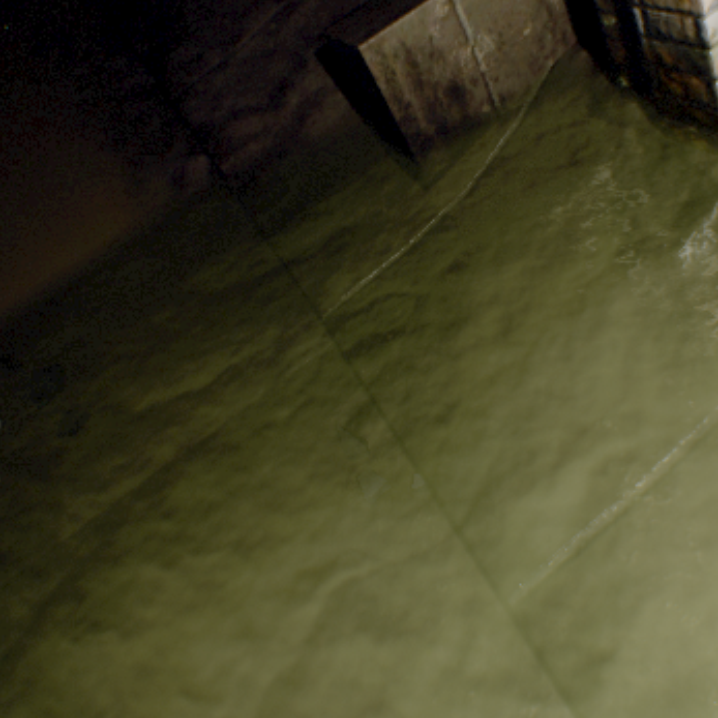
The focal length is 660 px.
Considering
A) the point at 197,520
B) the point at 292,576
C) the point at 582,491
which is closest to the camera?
the point at 582,491

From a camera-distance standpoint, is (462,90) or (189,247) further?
(189,247)

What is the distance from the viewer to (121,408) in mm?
2677

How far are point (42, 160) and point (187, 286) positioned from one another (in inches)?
45.5

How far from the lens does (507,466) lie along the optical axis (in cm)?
169

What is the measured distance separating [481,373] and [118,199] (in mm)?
1981

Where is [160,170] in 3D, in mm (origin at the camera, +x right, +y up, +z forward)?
(-912, 885, 3015)

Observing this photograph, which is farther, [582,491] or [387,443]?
[387,443]

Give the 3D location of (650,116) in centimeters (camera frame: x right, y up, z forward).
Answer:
(87, 72, 183)

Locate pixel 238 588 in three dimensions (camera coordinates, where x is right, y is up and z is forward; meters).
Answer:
(-0.34, -0.64, 2.05)

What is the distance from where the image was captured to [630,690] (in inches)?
51.1

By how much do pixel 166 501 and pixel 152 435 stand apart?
0.29 meters

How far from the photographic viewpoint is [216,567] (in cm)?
214

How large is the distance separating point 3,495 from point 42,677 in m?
0.76

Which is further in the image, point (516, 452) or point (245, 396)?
point (245, 396)

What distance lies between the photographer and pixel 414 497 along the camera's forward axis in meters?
1.94

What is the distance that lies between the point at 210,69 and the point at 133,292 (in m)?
1.11

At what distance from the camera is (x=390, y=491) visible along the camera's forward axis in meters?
2.00

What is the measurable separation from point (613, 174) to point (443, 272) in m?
0.64

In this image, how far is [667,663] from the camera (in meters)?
1.29

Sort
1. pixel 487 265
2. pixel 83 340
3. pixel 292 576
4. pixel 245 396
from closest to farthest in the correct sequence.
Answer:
pixel 292 576, pixel 487 265, pixel 245 396, pixel 83 340

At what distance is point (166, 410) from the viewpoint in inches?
103

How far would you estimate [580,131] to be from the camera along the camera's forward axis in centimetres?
204
